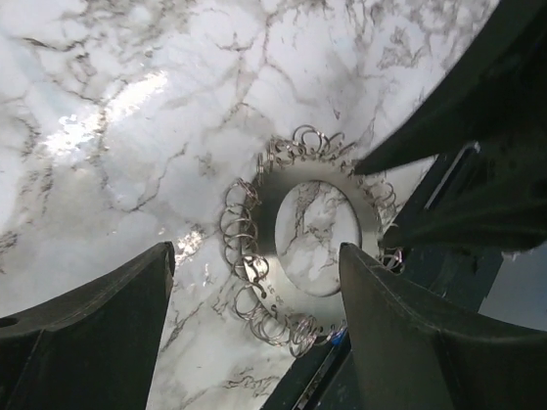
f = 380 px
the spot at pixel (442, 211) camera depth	18.3 cm
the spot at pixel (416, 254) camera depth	35.9 cm
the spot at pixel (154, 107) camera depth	22.2 cm
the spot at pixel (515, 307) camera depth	46.0 cm
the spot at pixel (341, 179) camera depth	30.8 cm
